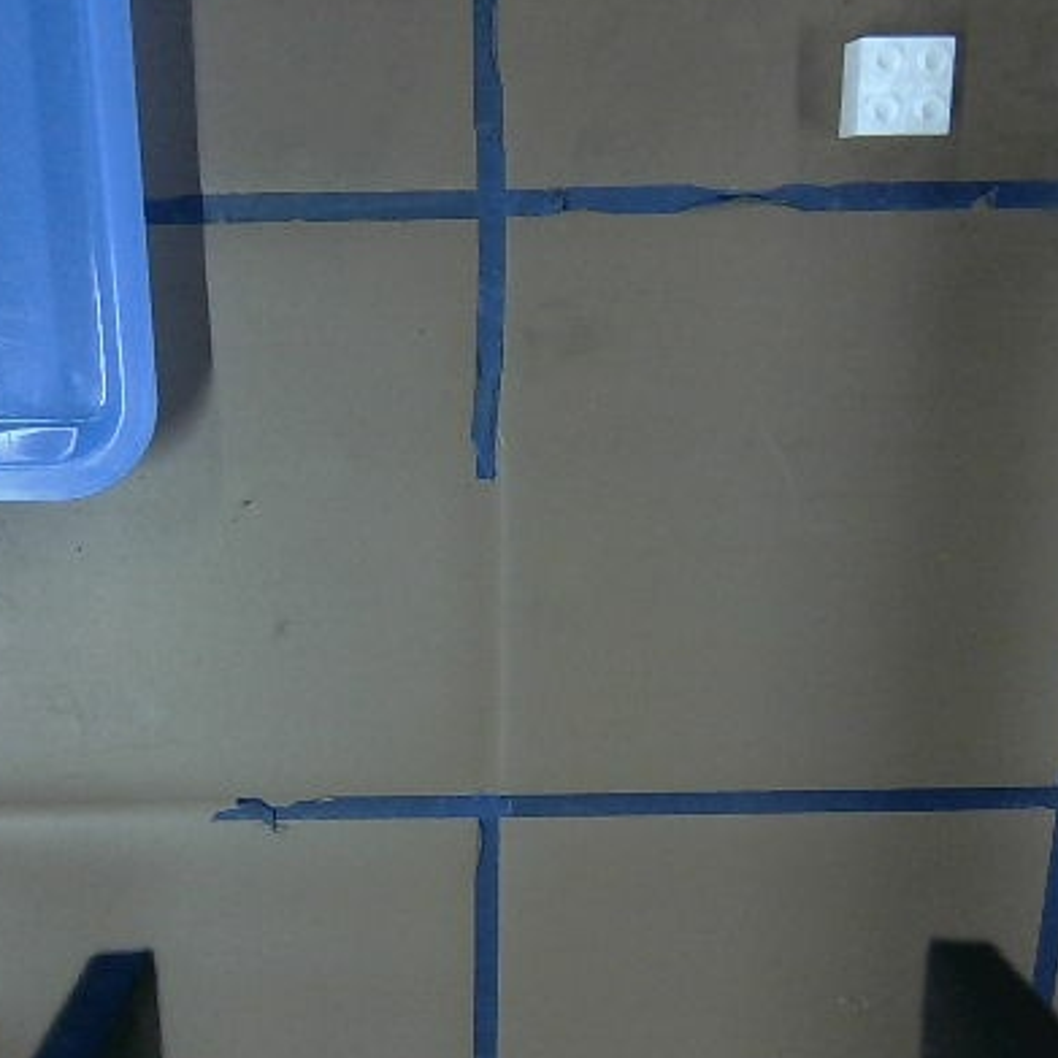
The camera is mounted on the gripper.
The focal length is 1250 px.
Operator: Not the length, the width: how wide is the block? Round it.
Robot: Approximately 4 centimeters
